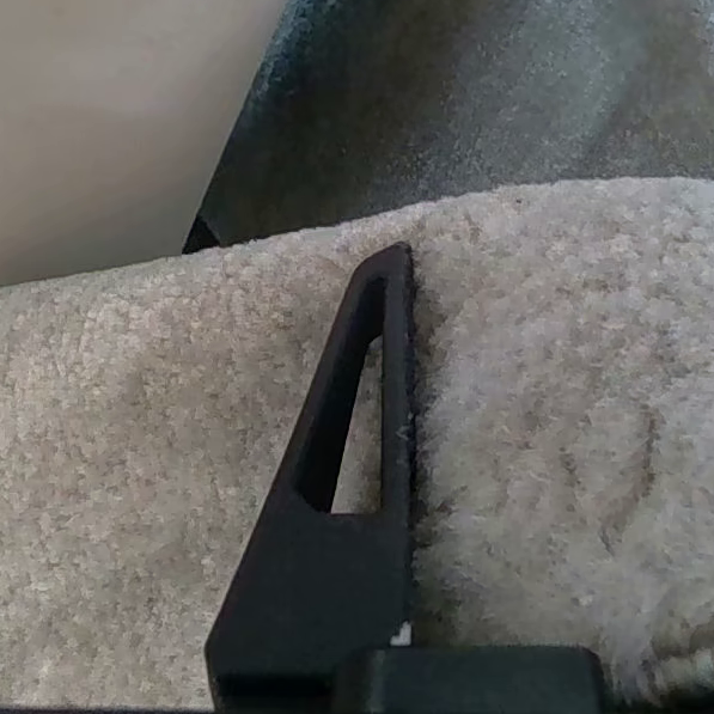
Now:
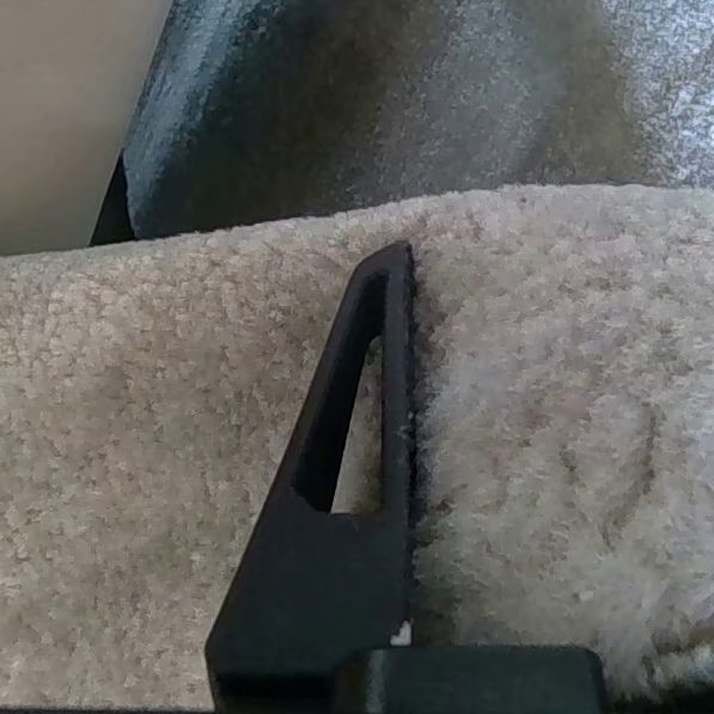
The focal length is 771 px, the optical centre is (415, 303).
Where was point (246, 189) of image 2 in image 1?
[316, 157]
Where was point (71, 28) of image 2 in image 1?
[215, 0]
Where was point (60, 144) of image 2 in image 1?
[192, 109]
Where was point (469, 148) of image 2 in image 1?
[548, 113]
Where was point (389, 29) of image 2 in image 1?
out of view
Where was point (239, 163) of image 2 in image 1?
[308, 132]
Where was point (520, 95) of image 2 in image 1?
[602, 60]
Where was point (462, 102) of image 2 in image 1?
[541, 68]
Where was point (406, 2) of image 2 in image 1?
out of view
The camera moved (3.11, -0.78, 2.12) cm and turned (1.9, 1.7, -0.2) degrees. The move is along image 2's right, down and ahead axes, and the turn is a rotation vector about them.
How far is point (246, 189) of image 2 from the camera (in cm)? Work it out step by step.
Match in image 1: (316, 157)
Lens distortion: small
Without the rotation = (316, 157) rotated by (-1.9, -1.7, 0.2) degrees = (294, 182)
Parallax in x = 294 − 246 = 48 px
Pixels from centre = 294 − 415 = -121 px
Depth = (focal length × move right − pixels from centre × move ahead) / parallax = (771 × 3.11 − (-121) × 2.12) / 48 = (2397.81 − (-256.52)) / 48 = 2654.33 / 48 = 55.3 cm
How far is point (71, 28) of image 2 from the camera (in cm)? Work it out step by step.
Match in image 1: (215, 0)
Lens distortion: small
Without the rotation = (215, 0) rotated by (-1.9, -1.7, 0.2) degrees = (194, 26)
Parallax in x = 194 − 71 = 123 px
Pixels from centre = 194 − 415 = -221 px
Depth = (focal length × move right − pixels from centre × move ahead) / parallax = (771 × 3.11 − (-221) × 2.12) / 123 = (2397.81 − (-468.52)) / 123 = 2866.33 / 123 = 23.3 cm
